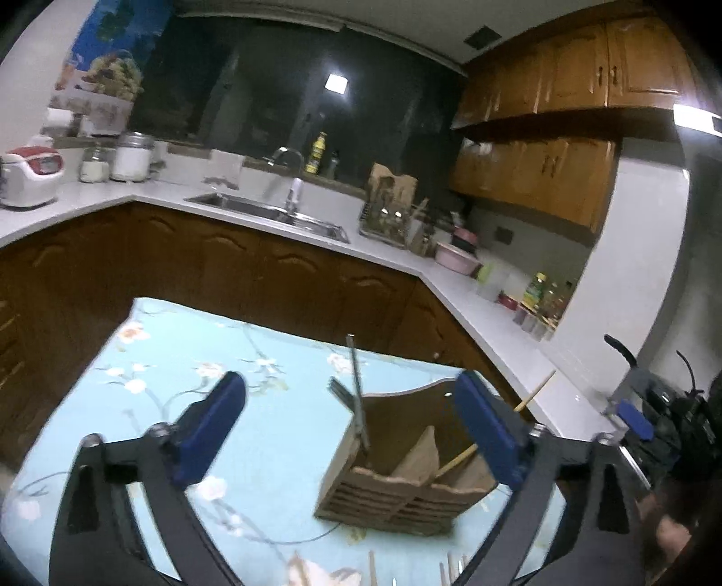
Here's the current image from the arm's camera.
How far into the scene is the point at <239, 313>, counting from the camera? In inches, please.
~49.6in
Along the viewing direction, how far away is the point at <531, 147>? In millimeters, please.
~948mm
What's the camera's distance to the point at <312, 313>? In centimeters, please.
~129.5cm
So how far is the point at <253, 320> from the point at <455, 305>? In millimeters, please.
~904mm
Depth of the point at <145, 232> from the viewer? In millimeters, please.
~1039mm
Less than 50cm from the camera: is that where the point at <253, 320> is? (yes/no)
no
